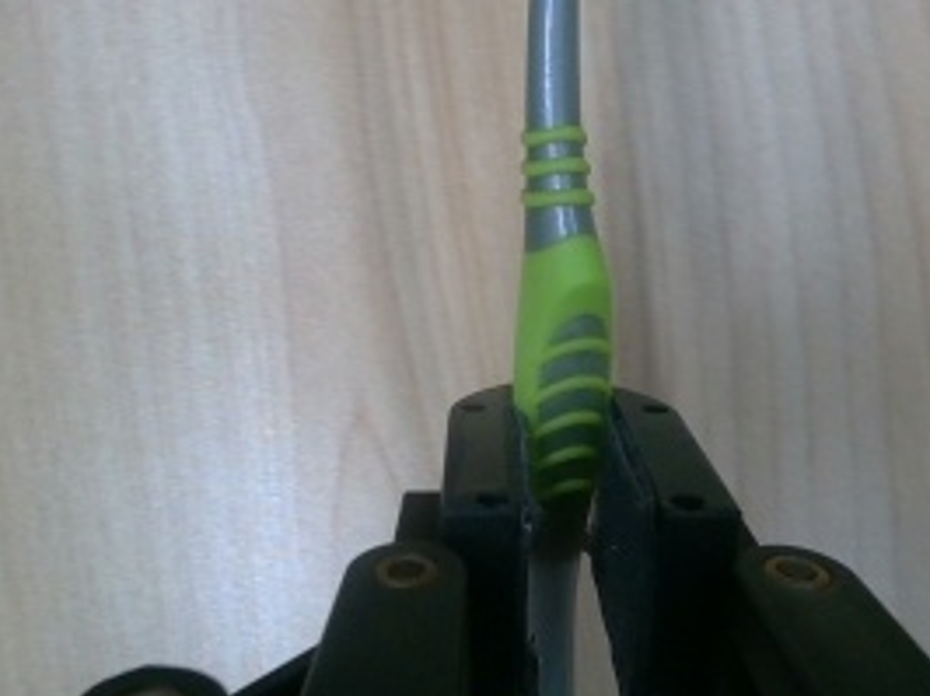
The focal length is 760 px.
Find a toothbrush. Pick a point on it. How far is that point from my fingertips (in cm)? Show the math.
Where the fingertips would meet: at (541, 463), depth ≈ 11.2 cm
Toothbrush: at (561, 341), depth ≈ 9.2 cm
Ahead = object depth - fingertip depth = 9.2 - 11.2 = -2.0 cm
Right of the fingertips ≈ 0.1 cm
Down from the fingertips ≈ -1.6 cm
Total distance = √(ahead² + right² + down²) = √((-2.0)² + 0.1² + (-1.6)²) = 2.6 cm
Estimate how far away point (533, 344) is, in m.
0.09
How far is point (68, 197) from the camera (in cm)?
14.6
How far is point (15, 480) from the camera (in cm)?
14.6
